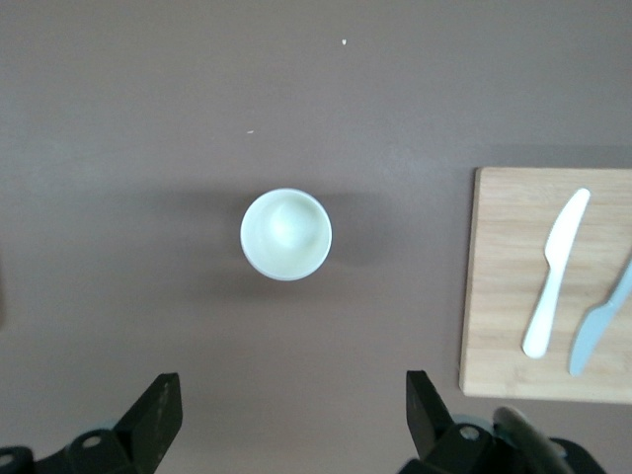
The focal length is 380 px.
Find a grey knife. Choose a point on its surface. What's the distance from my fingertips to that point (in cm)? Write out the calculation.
Where the fingertips would meet: at (293, 377), depth ≈ 16.4 cm
Grey knife: at (602, 325), depth ≈ 37.9 cm
Forward = object depth - fingertip depth = 37.9 - 16.4 = 21.5 cm
Right of the fingertips ≈ 29.6 cm
Down from the fingertips ≈ 2.7 cm
Distance = sqrt(forward^2 + right^2 + down^2) = sqrt(21.5^2 + 29.6^2 + 2.7^2) = 36.7 cm
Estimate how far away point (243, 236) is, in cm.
32.2
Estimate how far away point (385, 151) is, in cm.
38.2
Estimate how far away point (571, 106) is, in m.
0.367
